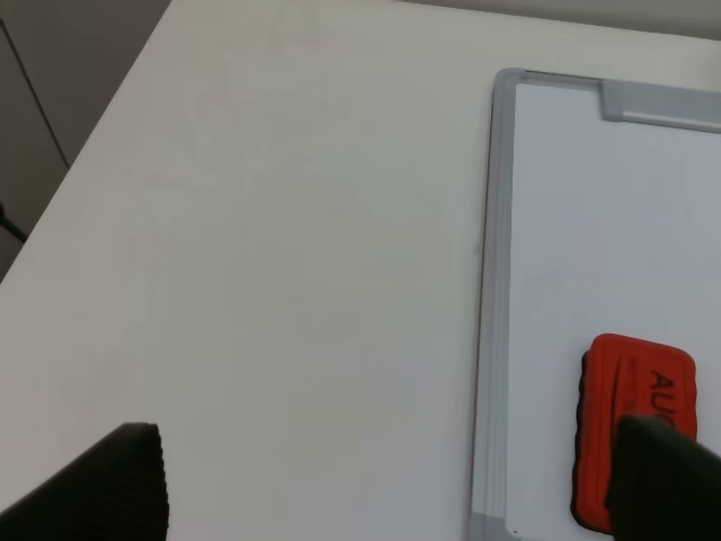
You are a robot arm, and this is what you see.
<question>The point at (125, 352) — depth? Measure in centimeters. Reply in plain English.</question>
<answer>Depth: 35.6 cm.</answer>
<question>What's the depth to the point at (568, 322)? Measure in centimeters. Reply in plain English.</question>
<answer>37.4 cm from the camera.</answer>
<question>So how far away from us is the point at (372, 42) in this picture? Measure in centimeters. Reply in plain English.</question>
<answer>The point at (372, 42) sits about 52.9 cm away.</answer>
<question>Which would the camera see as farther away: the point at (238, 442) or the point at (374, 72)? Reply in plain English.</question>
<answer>The more distant is the point at (374, 72).</answer>
